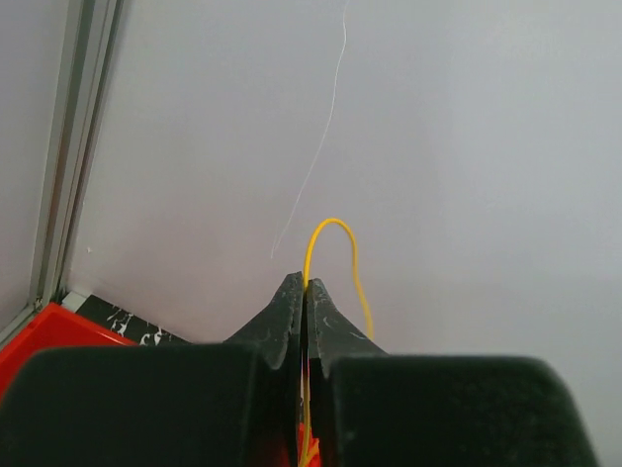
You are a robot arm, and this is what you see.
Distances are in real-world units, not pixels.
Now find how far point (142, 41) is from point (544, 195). 39.2cm
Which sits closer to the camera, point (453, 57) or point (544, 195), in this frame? point (453, 57)
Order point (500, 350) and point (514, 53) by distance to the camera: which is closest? point (514, 53)
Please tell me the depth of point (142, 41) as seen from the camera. 34.1cm
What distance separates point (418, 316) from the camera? 47.2cm
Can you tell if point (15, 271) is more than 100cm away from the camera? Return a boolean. false
